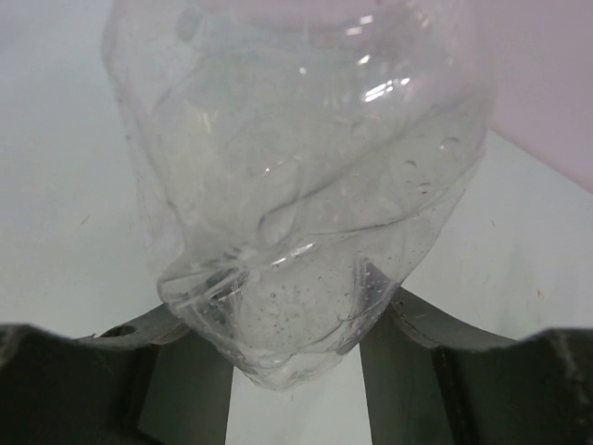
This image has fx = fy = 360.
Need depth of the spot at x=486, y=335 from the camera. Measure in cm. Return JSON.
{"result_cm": 7.6}
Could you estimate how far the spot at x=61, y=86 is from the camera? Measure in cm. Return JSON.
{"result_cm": 38.8}
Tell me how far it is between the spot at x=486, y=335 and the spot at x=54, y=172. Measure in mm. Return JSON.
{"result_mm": 387}
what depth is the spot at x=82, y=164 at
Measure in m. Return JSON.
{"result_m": 0.352}
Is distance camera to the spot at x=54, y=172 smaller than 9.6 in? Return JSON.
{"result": false}
